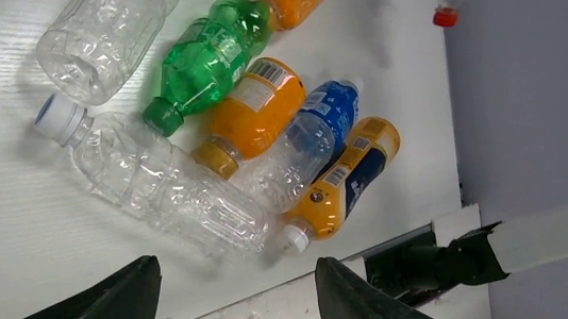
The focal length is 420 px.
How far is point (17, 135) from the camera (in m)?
0.300
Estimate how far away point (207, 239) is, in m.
0.403
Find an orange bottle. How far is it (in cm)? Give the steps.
Location: (248, 121)
Edges: (210, 167), (290, 69)
Span in pixels = √((290 - 210)² + (167 - 69)²) = 127 px
Real span ≈ 11.6 cm
Distance = focal length × real span / span in pixels = 420 × 11.6 / 127 = 38.4 cm
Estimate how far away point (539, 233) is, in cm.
46.2
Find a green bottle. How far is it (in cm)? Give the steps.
Location: (205, 63)
Edges: (178, 40), (234, 84)
Span in pixels = √((234 - 178)² + (84 - 40)²) = 71 px
Real span ≈ 5.9 cm
Distance = focal length × real span / span in pixels = 420 × 5.9 / 71 = 34.9 cm
